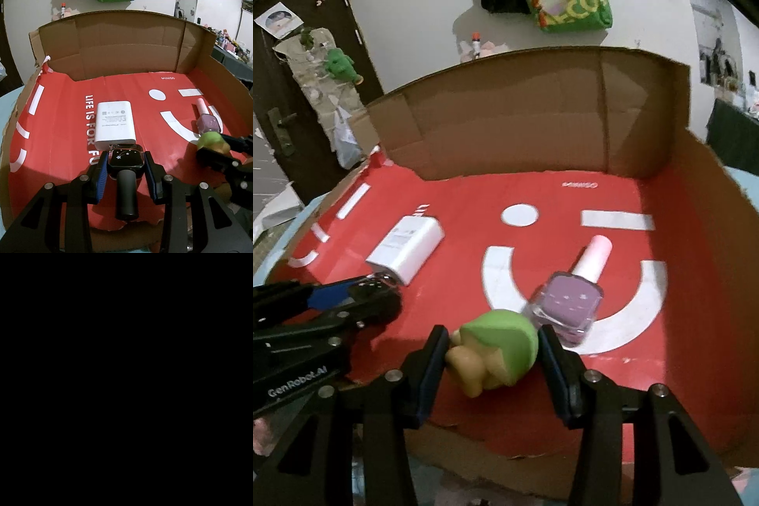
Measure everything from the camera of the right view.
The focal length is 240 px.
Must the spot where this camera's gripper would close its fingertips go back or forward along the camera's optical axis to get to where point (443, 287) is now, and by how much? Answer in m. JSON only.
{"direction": "forward", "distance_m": 0.044}

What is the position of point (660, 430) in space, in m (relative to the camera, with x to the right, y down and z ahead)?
(0.047, 0.050, 0.044)

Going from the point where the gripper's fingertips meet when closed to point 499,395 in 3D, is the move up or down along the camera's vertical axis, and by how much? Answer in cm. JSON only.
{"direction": "down", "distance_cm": 3.0}

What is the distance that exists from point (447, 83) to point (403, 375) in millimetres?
256

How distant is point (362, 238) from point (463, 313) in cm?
15.7

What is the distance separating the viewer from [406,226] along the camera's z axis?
19.4 centimetres

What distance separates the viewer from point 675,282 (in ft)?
0.439

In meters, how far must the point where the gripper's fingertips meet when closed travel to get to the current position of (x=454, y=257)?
0.084

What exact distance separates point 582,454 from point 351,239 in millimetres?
268

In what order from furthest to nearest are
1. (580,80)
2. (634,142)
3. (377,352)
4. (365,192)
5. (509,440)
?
(365,192)
(634,142)
(580,80)
(377,352)
(509,440)

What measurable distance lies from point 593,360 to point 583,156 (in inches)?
7.77

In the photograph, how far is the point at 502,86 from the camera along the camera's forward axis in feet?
0.630

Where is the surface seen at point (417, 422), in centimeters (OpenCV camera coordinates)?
(-2.7, 5.3, 5.7)

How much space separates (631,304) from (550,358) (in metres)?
0.078

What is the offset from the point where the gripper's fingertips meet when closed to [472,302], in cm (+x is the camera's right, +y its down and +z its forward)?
(-1.6, -1.2, 3.1)

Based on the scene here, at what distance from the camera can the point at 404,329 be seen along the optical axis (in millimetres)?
151

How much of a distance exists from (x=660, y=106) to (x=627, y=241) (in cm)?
13.7

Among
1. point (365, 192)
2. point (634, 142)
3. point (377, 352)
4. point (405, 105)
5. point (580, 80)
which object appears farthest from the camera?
point (365, 192)

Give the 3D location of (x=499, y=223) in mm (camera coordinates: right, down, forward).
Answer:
(-5, -25, 208)

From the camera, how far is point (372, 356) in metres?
0.138

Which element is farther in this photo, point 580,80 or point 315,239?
point 315,239

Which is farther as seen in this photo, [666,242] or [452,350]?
[666,242]

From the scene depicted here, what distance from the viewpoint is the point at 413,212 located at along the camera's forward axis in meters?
0.258

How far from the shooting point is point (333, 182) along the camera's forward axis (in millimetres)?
901

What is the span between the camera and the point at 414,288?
17.4cm

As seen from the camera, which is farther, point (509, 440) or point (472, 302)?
point (472, 302)

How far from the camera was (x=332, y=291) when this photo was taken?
0.464ft
